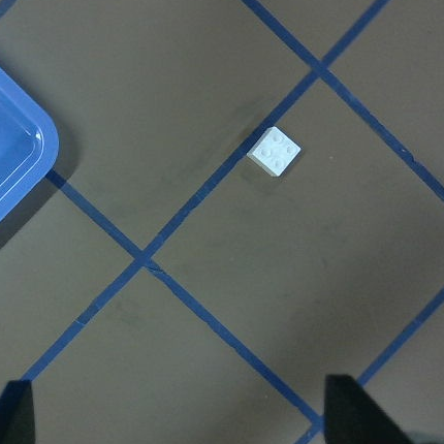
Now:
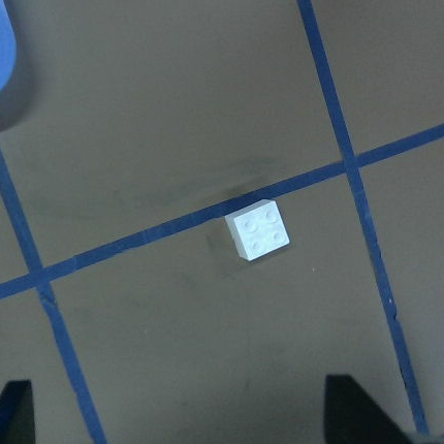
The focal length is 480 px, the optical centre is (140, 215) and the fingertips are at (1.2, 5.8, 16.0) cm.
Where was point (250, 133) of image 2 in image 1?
[234, 88]
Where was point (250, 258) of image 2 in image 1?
[278, 174]
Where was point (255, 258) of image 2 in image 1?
[282, 172]
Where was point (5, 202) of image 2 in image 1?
[95, 221]
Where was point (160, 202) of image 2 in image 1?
[197, 168]
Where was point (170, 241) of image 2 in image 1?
[217, 190]
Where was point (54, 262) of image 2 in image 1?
[147, 244]
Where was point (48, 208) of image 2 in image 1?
[124, 211]
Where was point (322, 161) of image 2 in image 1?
[297, 78]
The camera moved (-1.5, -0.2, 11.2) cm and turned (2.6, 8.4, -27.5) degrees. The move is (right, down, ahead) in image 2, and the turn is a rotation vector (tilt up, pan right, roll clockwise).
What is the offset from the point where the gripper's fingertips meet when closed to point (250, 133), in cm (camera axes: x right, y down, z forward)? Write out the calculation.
Match in image 1: (234, 88)
Lens distortion: small
Without the rotation = (234, 88) rotated by (-2.6, -8.4, 27.5) degrees = (206, 152)
Disparity in x = 206 - 250 = -44 px
Pixels from centre = 206 - 140 = 66 px
Depth = (focal length · move right - pixels from centre · move ahead) / disparity = (480 · (-1.5) - 66 · 11.2) / (-44) = (-720 - 739.2) / (-44) = -1459.2 / (-44) = 33.2 cm
Right of the camera = (x - centre x) · depth / focal length = (250 - 140) · 33.2 / 480 = 7.6 cm
Down from the camera = (y - centre y) · depth / focal length = (133 - 215) · 33.2 / 480 = -5.7 cm
Offset = (right, down, depth) - fingertips = (7.6, -5.7, 33.2) - (1.2, 5.8, 16.0) = (6.4, -11.5, 17.2) cm
Would the fingertips close on that exact spot? no
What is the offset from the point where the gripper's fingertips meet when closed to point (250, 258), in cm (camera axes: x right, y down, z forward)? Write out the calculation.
Match in image 1: (278, 174)
Lens distortion: small
Without the rotation = (278, 174) rotated by (-2.6, -8.4, 27.5) degrees = (205, 246)
Disparity in x = 205 - 250 = -45 px
Pixels from centre = 205 - 140 = 65 px
Depth = (focal length · move right - pixels from centre · move ahead) / disparity = (480 · (-1.5) - 65 · 11.2) / (-45) = (-720 - 728) / (-45) = -1448 / (-45) = 32.2 cm
Right of the camera = (x - centre x) · depth / focal length = (250 - 140) · 32.2 / 480 = 7.4 cm
Down from the camera = (y - centre y) · depth / focal length = (258 - 215) · 32.2 / 480 = 2.9 cm
Offset = (right, down, depth) - fingertips = (7.4, 2.9, 32.2) - (1.2, 5.8, 16.0) = (6.2, -2.9, 16.2) cm
Would the fingertips close on that exact spot? no
